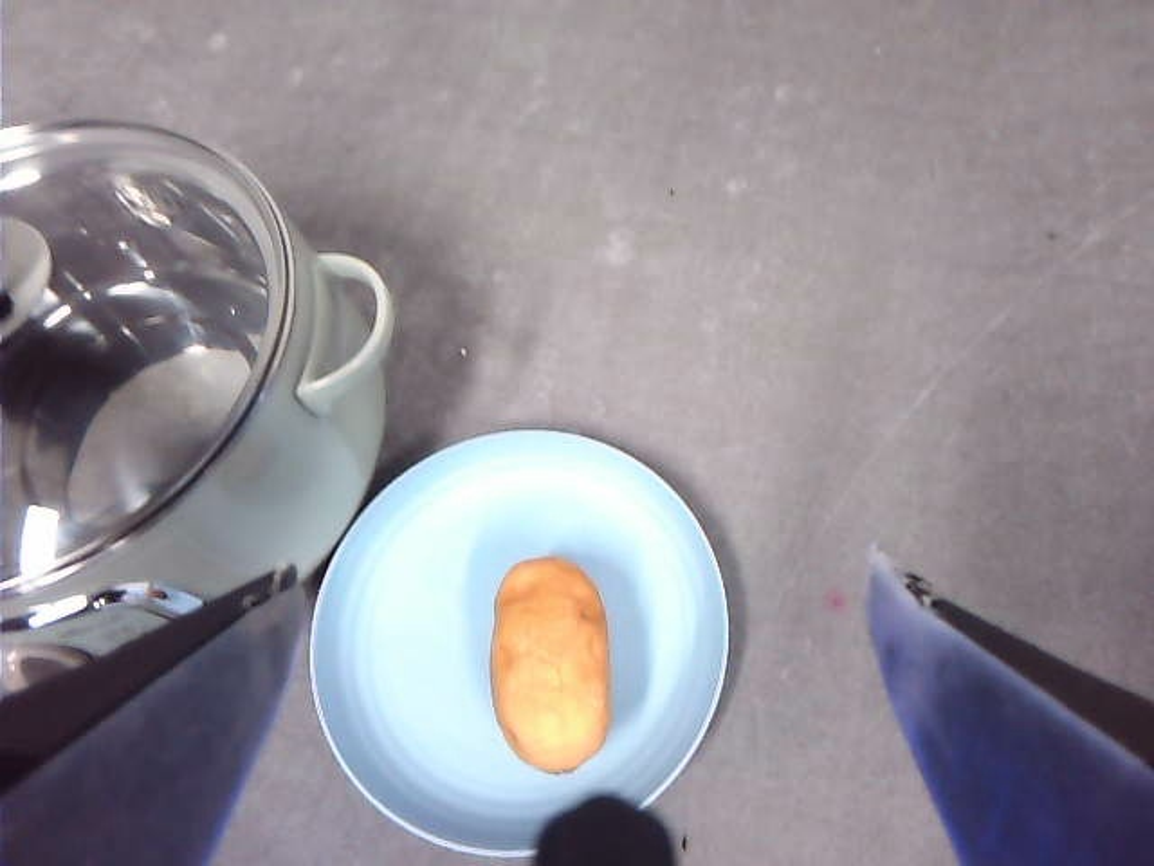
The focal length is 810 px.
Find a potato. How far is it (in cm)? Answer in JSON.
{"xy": [550, 663], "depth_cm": 34.6}
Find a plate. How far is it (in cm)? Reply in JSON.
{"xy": [417, 616], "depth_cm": 41.4}
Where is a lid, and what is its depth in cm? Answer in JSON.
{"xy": [127, 325], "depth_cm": 45.8}
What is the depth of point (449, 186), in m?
0.535
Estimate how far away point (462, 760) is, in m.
0.384
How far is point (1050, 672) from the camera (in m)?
0.092
